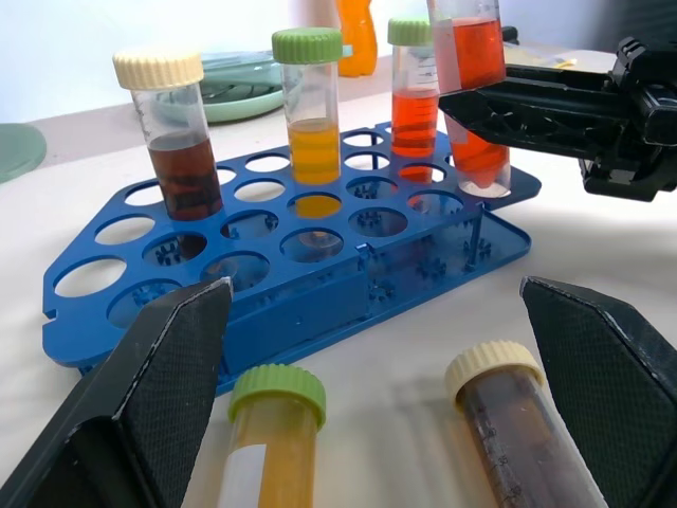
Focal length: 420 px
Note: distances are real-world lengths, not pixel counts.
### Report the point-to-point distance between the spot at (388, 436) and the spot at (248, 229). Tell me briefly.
That's roughly 115 mm.

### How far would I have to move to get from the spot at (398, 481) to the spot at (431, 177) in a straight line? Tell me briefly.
~169 mm

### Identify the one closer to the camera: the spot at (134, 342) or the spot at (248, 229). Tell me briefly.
The spot at (134, 342) is closer to the camera.

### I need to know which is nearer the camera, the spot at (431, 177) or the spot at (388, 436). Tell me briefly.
The spot at (388, 436) is nearer the lens.

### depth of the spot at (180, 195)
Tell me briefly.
Approximately 199 mm.

